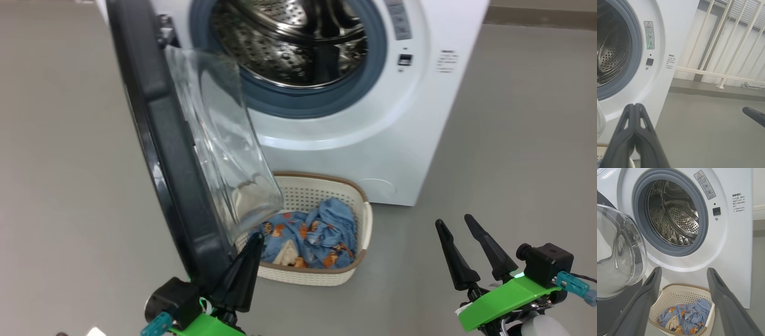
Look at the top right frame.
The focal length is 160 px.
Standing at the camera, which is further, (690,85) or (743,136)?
(690,85)

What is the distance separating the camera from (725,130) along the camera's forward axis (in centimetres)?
120.1

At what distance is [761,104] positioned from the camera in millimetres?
1932

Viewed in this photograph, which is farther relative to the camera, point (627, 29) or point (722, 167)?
point (722, 167)

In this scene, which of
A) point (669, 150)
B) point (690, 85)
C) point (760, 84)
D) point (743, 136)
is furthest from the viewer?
point (760, 84)

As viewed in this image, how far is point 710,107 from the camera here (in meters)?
1.463

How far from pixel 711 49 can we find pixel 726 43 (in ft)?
0.451

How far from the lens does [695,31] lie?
4.484 feet

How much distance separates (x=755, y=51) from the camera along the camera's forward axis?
1.741 m

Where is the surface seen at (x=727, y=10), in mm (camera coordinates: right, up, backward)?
(356, 581, -1356)

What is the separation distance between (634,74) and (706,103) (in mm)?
1120

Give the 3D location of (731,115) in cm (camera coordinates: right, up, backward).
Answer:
(40.0, -25.8, -145.8)

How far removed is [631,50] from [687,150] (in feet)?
2.098

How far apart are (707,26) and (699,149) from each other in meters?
0.964

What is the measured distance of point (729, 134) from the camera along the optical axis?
1.167m

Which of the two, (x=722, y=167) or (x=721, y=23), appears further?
(x=721, y=23)

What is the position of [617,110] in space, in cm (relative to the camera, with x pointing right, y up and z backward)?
(-21.1, -9.2, -50.5)

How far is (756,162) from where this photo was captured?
0.994 metres

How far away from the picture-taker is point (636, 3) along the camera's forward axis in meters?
0.381

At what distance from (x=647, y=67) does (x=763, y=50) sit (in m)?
1.588

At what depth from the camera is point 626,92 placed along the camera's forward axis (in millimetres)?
495

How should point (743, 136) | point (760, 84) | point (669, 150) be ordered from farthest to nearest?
point (760, 84)
point (743, 136)
point (669, 150)

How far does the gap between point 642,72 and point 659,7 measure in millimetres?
192
